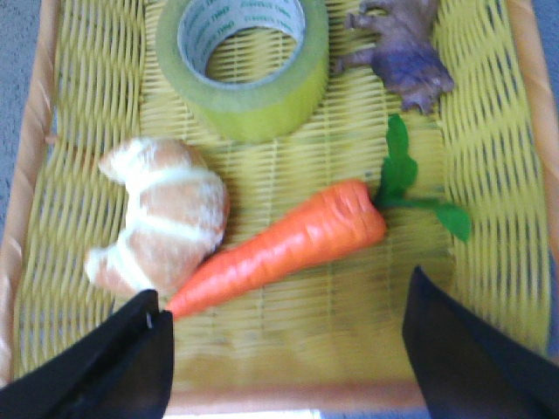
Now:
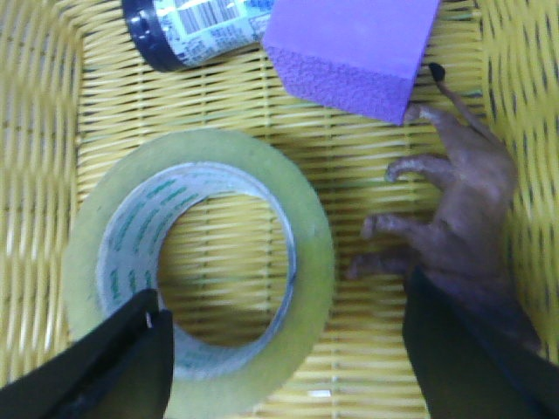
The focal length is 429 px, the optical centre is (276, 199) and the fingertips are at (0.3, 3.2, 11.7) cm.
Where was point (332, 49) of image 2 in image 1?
out of view
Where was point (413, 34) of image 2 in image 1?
out of view
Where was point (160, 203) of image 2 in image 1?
[211, 17]
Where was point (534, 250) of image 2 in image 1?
[449, 26]
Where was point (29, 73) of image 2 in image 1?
out of view
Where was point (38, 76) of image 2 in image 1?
out of view
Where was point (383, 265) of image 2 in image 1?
[358, 58]
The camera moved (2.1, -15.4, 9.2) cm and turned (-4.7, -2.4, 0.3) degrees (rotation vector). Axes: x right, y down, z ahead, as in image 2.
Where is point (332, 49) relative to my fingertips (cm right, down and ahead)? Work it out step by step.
Same point in image 1: out of view, so can't triangulate
Depth ≈ 16.6 cm
Right of the camera = (x - centre x) * depth / focal length = (332 - 276) * 16.6 / 429 = 2.2 cm
Down from the camera = (y - centre y) * depth / focal length = (49 - 199) * 16.6 / 429 = -5.8 cm
Offset = (right, down, depth) - fingertips = (2.2, -5.8, 16.6) - (0.3, 3.2, 11.7) = (1.9, -9.0, 4.9) cm
Between the fingers? no
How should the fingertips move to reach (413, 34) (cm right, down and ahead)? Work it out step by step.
Same point in image 1: out of view, so can't triangulate
Depth ≈ 16.1 cm
Right of the camera = (x - centre x) * depth / focal length = (413 - 276) * 16.1 / 429 = 5.1 cm
Down from the camera = (y - centre y) * depth / focal length = (34 - 199) * 16.1 / 429 = -6.2 cm
Offset = (right, down, depth) - fingertips = (5.1, -6.2, 16.1) - (0.3, 3.2, 11.7) = (4.8, -9.4, 4.4) cm
Between the fingers? no
